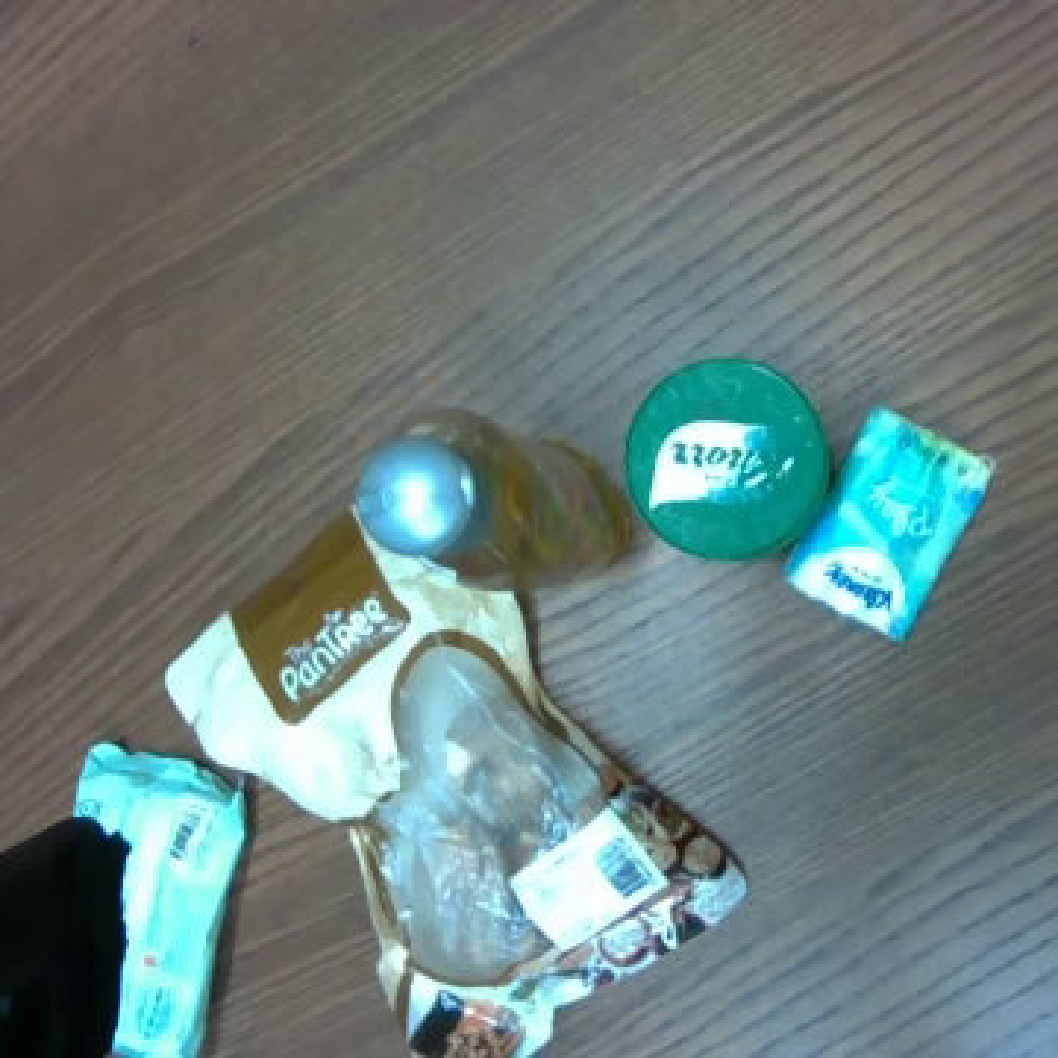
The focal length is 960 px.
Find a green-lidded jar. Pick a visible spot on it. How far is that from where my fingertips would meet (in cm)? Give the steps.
Where the fingertips would meet: at (624, 875), depth ≈ 9.5 cm
Green-lidded jar: at (730, 456), depth ≈ 29.9 cm
Forward = object depth - fingertip depth = 29.9 - 9.5 = 20.4 cm
Right of the fingertips ≈ 3.3 cm
Down from the fingertips ≈ -5.6 cm
Distance = √(forward² + right² + down²) = √(20.4² + 3.3² + (-5.6)²) = 21.4 cm
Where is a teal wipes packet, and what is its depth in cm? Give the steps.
Position in the image: (865, 562)
Edges: (840, 613), (937, 435)
Apparent span = √((937 - 840)² + (613 - 435)²) = 203 px
Real span ≈ 7.4 cm
Distance from the camera = focal length · real span / apparent span = 960 · 7.4 / 203 = 35.0 cm
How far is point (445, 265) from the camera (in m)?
0.411
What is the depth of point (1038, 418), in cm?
36.6
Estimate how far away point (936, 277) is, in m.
0.374
